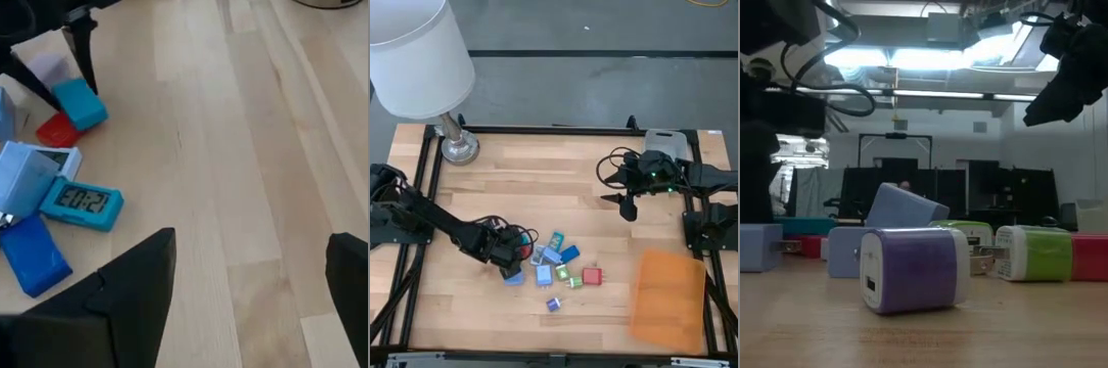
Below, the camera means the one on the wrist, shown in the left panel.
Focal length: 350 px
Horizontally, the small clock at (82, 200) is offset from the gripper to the left.
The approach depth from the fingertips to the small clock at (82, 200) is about 18.4 cm.
